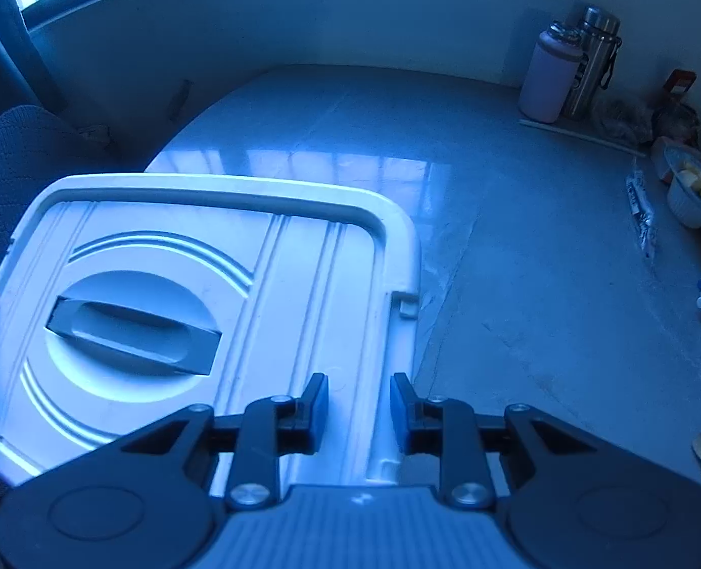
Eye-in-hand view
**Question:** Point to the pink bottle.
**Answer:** 550,77

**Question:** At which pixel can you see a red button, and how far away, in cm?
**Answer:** The camera can't see the red button from here.

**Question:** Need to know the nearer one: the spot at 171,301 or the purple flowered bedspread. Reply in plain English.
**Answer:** I can't answer that: there isn't a purple flowered bedspread in the photo.

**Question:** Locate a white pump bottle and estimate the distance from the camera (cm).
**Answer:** No white pump bottle in view, so I can't say.

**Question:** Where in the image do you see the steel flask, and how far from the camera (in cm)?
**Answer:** 593,62, 48 cm

